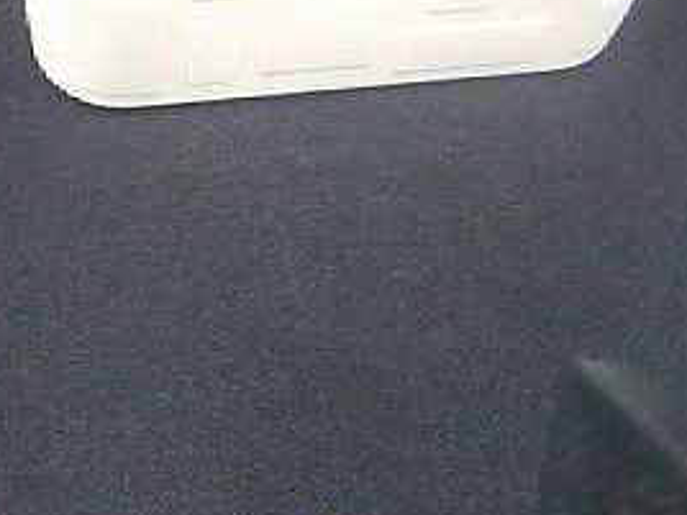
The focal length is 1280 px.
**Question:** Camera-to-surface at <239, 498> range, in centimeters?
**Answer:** About 36.8cm

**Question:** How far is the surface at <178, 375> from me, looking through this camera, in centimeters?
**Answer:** About 38.6cm

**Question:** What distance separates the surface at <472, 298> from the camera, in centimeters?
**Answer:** About 41.5cm

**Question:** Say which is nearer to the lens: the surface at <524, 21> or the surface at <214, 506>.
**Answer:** The surface at <214, 506>

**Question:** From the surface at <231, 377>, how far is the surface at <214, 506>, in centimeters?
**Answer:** About 4.0cm

